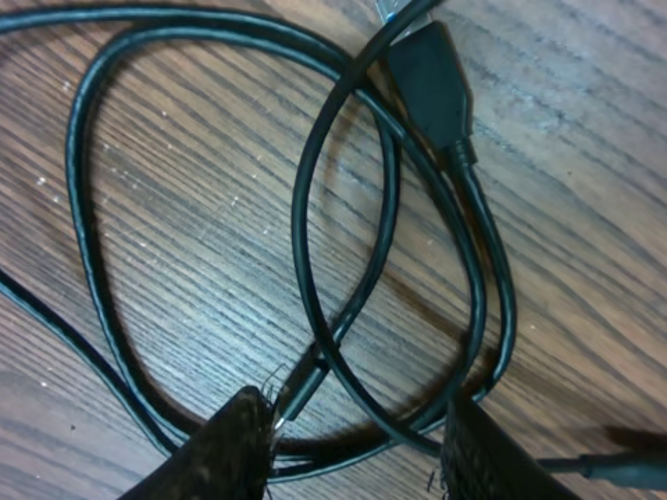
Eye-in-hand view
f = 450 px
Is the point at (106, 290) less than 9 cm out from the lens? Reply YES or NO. NO
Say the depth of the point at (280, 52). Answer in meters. around 0.122 m
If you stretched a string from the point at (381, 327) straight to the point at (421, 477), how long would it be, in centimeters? around 5.7 cm
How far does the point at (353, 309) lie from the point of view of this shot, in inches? around 5.4 in
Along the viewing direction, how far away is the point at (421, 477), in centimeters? around 15.3 cm
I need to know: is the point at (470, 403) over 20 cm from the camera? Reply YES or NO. NO
